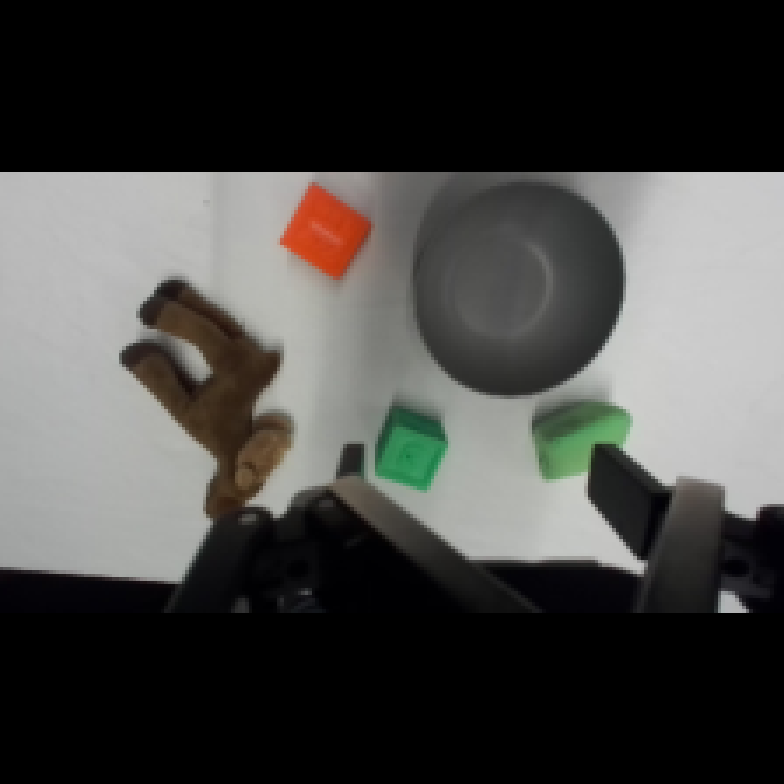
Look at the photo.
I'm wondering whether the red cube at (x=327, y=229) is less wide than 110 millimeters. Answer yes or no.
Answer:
Yes.
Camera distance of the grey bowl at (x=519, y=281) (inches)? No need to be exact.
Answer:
16
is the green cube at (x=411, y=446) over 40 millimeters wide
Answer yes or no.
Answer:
Yes.
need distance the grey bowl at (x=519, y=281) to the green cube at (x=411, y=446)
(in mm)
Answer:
189
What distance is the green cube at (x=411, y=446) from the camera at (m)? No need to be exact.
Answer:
0.40
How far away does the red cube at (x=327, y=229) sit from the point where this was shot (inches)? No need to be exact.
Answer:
14
